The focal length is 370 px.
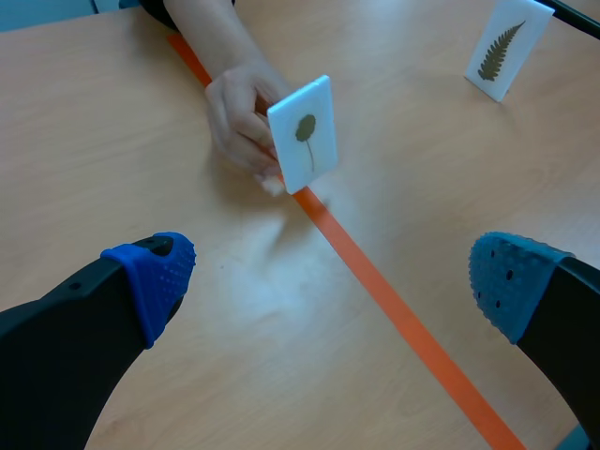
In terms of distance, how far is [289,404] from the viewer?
24.9 cm

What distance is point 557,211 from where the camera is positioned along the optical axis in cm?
35.8

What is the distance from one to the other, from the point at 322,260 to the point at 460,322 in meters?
0.119

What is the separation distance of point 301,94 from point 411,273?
0.553 feet

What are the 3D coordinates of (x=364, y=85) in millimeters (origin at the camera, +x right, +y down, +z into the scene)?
(73, -176, 442)

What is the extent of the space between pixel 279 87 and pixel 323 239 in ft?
0.454

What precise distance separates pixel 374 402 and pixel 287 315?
3.41 inches

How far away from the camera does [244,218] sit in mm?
326

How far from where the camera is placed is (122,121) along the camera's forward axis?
1.239 feet

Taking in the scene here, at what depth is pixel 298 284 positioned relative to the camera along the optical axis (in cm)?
29.6

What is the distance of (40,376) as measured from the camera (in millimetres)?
65

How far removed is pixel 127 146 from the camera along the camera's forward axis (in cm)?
36.0

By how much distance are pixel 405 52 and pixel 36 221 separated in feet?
1.525

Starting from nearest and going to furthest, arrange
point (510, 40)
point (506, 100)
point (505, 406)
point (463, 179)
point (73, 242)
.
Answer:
point (505, 406), point (73, 242), point (463, 179), point (510, 40), point (506, 100)

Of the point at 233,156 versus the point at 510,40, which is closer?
the point at 233,156

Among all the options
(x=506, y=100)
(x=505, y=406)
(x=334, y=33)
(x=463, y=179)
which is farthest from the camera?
(x=334, y=33)

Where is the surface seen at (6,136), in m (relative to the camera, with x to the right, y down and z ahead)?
(-0.289, -0.093, 0.355)

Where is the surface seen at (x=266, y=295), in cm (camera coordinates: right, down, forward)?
(-2.9, 5.0, 28.9)

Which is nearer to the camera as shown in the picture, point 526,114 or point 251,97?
point 251,97

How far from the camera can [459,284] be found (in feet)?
1.008

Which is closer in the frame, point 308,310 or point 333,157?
point 308,310

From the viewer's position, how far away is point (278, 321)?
27.9cm

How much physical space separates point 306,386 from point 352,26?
477 mm
